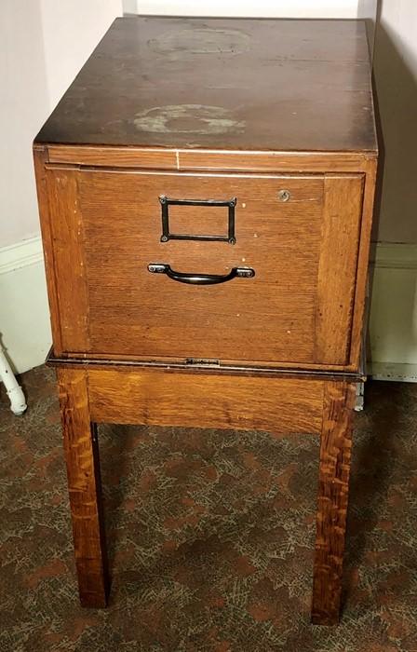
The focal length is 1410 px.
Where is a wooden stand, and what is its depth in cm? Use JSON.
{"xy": [235, 412], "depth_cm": 184.3}
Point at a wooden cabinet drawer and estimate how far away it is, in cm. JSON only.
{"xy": [214, 314], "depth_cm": 174.1}
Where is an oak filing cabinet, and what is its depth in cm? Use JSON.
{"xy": [211, 246], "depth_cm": 169.5}
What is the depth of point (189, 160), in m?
1.65
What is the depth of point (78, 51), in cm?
237.7
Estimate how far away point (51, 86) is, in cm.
242.3
